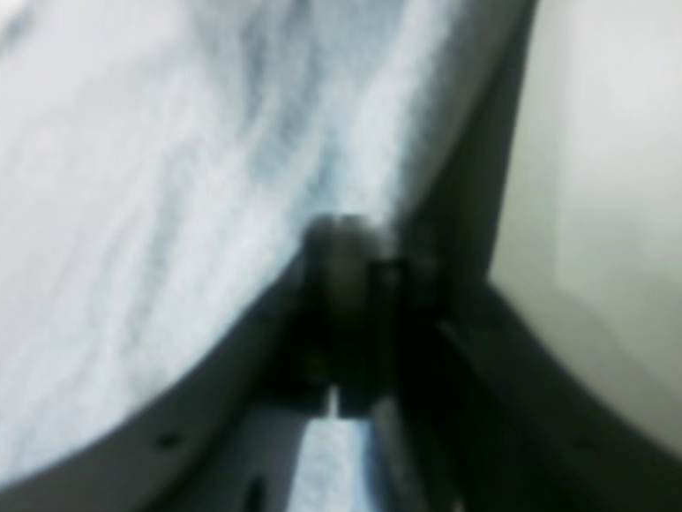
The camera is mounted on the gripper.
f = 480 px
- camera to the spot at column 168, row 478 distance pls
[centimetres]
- About 5.3 centimetres.
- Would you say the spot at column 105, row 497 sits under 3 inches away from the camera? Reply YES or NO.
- YES.
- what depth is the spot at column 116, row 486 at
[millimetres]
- About 52 millimetres.
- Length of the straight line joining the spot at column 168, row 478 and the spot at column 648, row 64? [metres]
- About 0.095 metres.
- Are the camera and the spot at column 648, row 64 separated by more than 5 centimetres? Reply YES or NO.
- YES.
